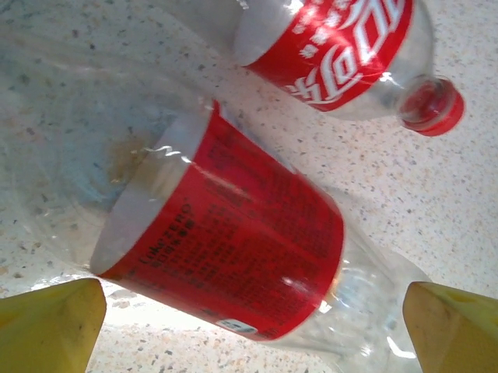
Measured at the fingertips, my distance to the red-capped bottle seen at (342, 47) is 0.092 m.
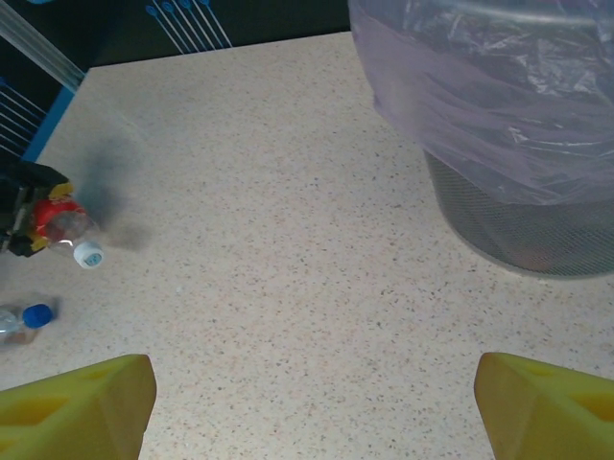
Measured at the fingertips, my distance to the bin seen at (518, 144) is 0.108 m.
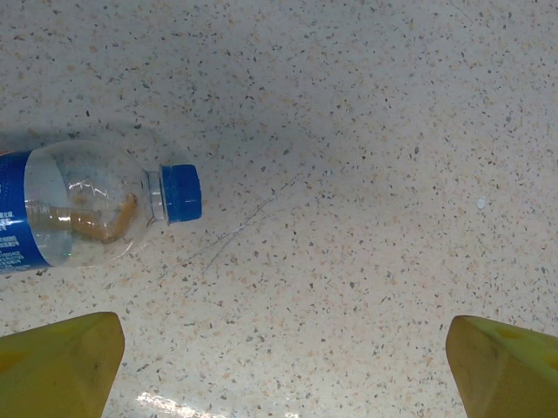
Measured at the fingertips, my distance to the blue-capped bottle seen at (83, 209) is 0.111 m.
